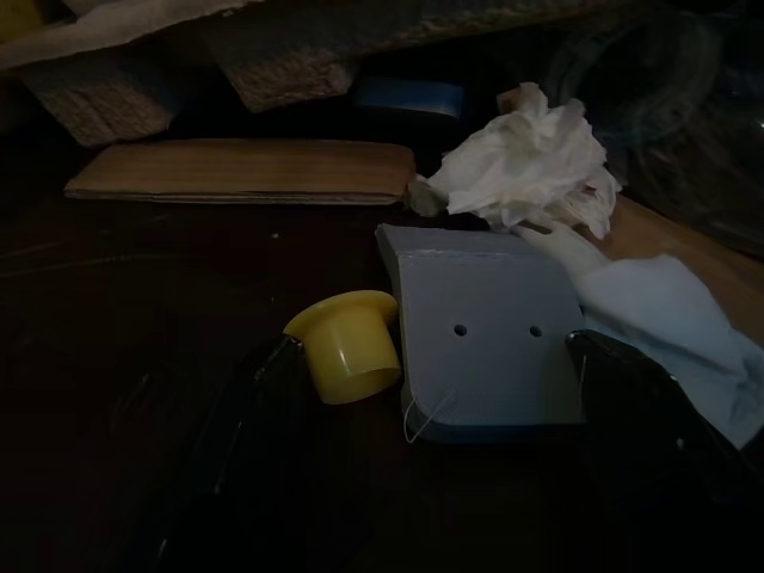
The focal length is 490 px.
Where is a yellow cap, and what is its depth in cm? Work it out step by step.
Position in the image: (346, 346)
Opposite edges: (330, 297), (377, 391)
Size in the image = √((377 − 330)² + (391 − 297)²) = 105 px
Physical size ≈ 2.4 cm
Distance from the camera = focal length × physical size ÷ size in the image = 490 × 2.4 ÷ 105 = 11.2 cm
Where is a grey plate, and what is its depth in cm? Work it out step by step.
Position in the image: (482, 334)
Opposite edges: (401, 340), (581, 313)
Size in the image = √((581 − 401)² + (340 − 313)²) = 182 px
Physical size ≈ 4.5 cm
Distance from the camera = focal length × physical size ÷ size in the image = 490 × 4.5 ÷ 182 = 12.1 cm
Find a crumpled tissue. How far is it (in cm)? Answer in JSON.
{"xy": [525, 167], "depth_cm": 16.1}
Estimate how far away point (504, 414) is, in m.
0.101
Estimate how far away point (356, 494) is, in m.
0.102
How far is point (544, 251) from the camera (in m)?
0.148
